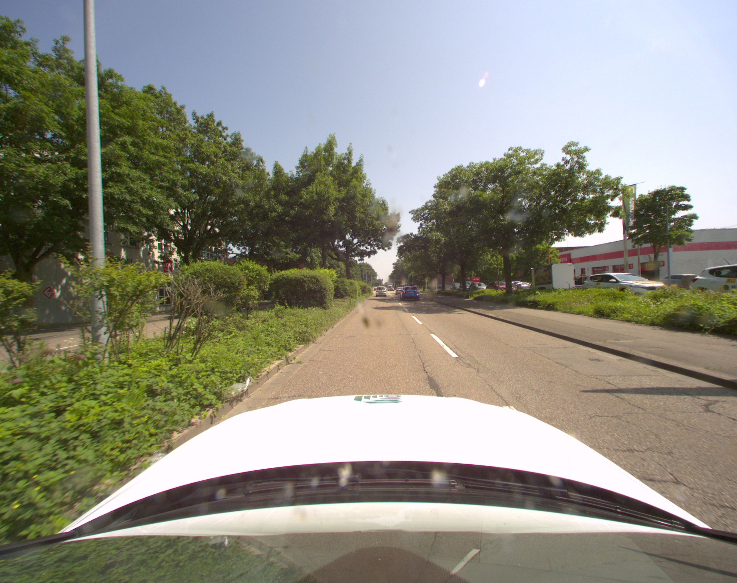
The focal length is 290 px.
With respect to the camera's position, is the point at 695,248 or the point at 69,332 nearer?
the point at 69,332

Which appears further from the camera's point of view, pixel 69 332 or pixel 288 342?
pixel 69 332

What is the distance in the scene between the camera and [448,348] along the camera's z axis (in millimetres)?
7134

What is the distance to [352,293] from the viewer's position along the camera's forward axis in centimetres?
2752

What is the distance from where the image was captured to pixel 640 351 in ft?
19.6

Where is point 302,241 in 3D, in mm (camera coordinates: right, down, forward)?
(-4208, -3152, 18411)

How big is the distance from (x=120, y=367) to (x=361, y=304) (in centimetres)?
2199

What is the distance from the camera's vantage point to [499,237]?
2106 centimetres

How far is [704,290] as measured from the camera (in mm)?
8920

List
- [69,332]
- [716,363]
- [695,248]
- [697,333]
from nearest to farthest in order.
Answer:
[716,363], [697,333], [69,332], [695,248]

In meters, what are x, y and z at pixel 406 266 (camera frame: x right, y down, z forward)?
(8.08, -5.27, 61.59)

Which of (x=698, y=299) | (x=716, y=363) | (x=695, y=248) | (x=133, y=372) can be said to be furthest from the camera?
(x=695, y=248)

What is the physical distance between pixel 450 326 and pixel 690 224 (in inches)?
1096

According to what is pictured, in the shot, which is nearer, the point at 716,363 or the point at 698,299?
the point at 716,363

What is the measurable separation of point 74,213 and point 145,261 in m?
18.7

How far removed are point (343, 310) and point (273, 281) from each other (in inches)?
164

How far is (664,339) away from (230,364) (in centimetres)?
935

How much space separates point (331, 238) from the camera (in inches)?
741

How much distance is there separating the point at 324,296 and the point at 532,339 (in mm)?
8294

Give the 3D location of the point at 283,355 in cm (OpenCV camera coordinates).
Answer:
(-173, 128, 597)

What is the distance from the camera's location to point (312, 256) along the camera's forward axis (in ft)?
151

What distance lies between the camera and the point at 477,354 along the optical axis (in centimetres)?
652

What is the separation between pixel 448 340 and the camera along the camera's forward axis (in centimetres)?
824
